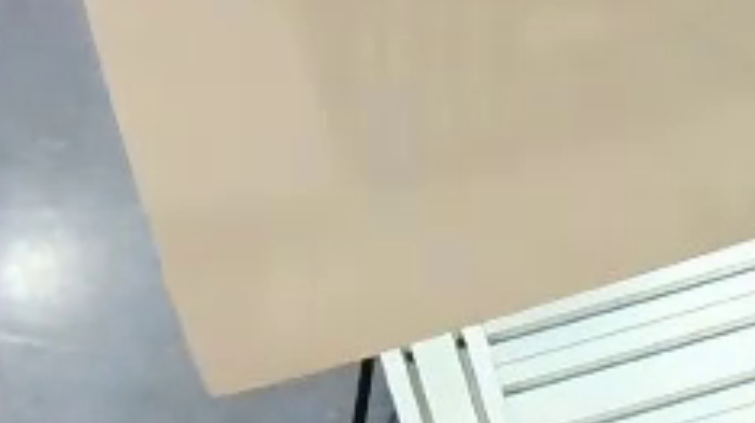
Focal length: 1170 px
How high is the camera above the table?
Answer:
48 centimeters
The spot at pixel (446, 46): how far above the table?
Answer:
0 centimeters
